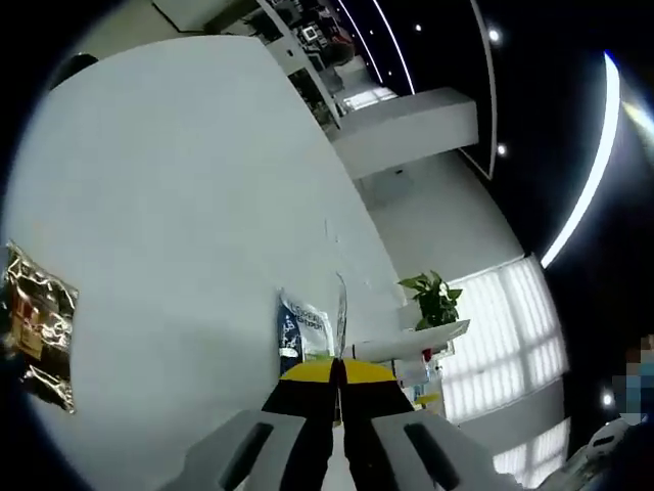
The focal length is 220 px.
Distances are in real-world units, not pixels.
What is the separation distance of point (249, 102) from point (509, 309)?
285.6cm

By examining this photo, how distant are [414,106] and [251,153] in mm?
2641

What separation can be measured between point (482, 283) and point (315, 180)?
8.394 ft

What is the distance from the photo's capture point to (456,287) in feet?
7.553

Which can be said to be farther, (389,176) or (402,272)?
(389,176)

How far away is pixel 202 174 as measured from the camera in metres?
0.154

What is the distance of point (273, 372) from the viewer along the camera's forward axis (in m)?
0.164

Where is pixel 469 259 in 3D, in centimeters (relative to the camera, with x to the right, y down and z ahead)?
(166.6, 0.2, 234.1)

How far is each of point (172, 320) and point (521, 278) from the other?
3047 mm

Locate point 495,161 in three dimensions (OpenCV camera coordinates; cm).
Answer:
(220.9, -136.4, 217.3)

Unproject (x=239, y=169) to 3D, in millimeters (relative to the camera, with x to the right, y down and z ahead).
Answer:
(-108, -100, 208)

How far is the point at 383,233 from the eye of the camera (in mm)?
2935

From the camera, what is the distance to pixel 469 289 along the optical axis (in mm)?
2229

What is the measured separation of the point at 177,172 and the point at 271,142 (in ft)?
0.693

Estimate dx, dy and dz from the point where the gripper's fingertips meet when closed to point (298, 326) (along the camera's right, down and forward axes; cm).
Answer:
(-3.8, 2.2, 9.7)

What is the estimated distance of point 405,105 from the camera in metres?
2.063

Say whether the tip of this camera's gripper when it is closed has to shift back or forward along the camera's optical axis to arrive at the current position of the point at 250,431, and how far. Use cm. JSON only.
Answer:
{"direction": "back", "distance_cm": 8.0}

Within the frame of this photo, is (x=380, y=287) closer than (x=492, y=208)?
Yes

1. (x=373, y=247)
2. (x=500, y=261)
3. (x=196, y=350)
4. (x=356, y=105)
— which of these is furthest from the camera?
(x=356, y=105)

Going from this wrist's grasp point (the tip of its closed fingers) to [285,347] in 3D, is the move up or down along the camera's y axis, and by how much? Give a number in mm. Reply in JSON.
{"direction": "down", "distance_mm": 33}

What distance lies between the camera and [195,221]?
0.453 ft

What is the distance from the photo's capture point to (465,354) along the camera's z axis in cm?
193.7

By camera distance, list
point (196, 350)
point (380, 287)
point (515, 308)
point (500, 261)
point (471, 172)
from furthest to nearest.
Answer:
1. point (471, 172)
2. point (500, 261)
3. point (515, 308)
4. point (380, 287)
5. point (196, 350)

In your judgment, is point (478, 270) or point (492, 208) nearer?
point (478, 270)

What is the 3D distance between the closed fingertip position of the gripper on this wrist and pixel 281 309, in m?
0.094

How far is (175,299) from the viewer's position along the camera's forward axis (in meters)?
0.106

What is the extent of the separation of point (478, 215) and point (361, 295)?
9.344 ft
